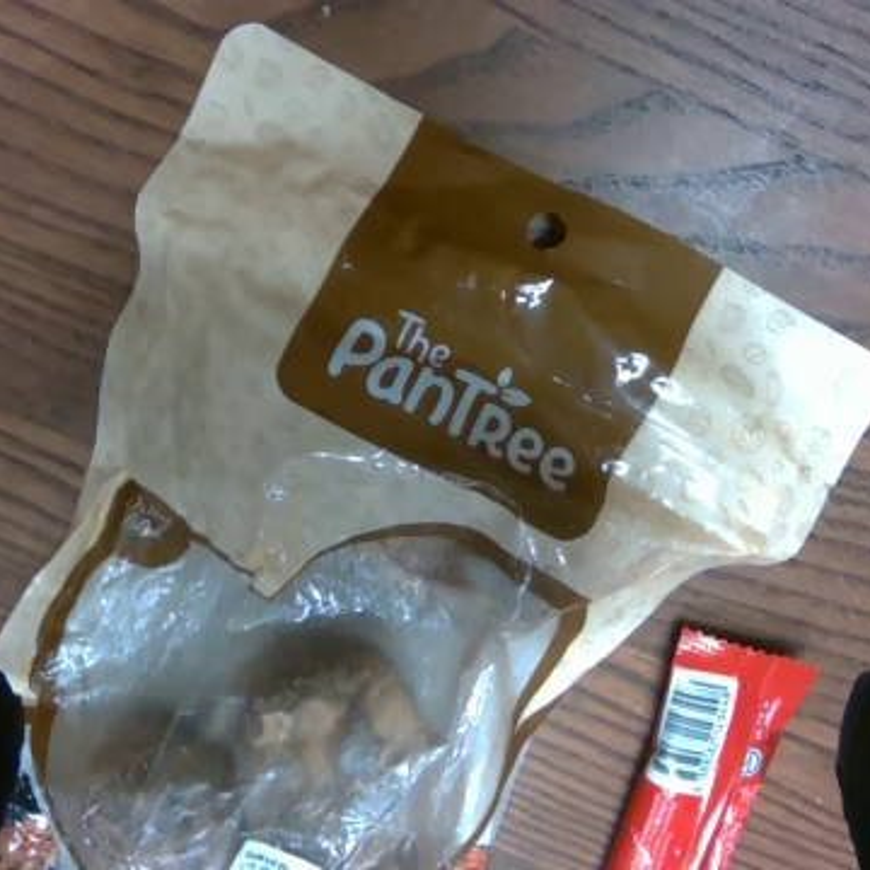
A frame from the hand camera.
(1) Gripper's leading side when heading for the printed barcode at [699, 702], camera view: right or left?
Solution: Right
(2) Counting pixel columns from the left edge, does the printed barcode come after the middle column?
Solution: Yes
